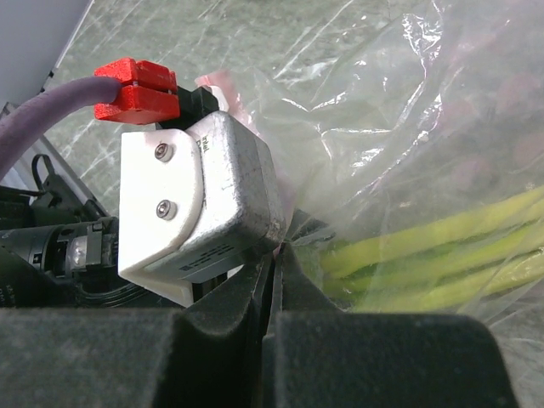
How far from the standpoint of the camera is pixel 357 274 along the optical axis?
288mm

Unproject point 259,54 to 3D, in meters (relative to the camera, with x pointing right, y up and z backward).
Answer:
(-0.012, 0.152, -0.376)

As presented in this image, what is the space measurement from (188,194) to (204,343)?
2.74 inches

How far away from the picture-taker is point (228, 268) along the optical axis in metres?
0.13

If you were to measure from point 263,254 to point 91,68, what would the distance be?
0.50 m

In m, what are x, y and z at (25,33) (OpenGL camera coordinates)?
(-0.369, 0.256, -0.566)

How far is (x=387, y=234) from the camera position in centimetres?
28.5

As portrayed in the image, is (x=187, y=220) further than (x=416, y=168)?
No

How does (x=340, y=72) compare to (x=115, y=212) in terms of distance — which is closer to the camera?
(x=340, y=72)

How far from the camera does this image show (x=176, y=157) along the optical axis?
0.11 metres

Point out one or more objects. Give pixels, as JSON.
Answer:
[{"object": "crinkly clear zip-top bag", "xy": [433, 102]}]

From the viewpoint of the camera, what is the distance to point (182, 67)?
0.43 metres

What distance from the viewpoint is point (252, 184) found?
0.386 ft

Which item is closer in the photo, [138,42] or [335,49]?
[335,49]

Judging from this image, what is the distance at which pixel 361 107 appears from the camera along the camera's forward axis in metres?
0.31

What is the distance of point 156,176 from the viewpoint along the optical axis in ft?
0.38

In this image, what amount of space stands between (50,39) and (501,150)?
650 mm

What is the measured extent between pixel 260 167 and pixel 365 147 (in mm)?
200
